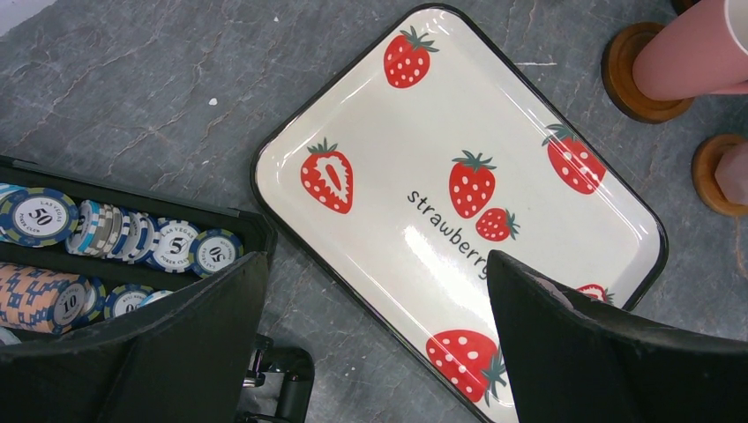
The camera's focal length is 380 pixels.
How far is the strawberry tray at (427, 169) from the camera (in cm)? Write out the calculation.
Actual size ≈ 26.5 cm
Edge pixels: (365, 305), (560, 115)
Size in pixels = √((560 − 365)² + (305 − 115)²) = 272 px
Depth = focal length × actual size ÷ size in pixels = 380 × 26.5 ÷ 272 = 37.0 cm
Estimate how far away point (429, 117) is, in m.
0.366
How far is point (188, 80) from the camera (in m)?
0.337
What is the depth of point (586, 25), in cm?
40.8
